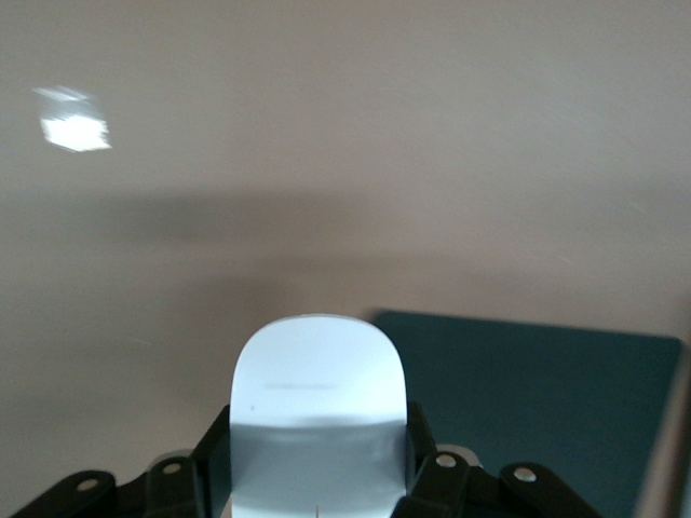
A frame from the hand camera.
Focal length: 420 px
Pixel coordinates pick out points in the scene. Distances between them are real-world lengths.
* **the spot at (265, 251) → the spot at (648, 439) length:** 288 millimeters
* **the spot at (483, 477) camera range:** 114 millimeters
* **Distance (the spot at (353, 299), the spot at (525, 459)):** 167 millimeters
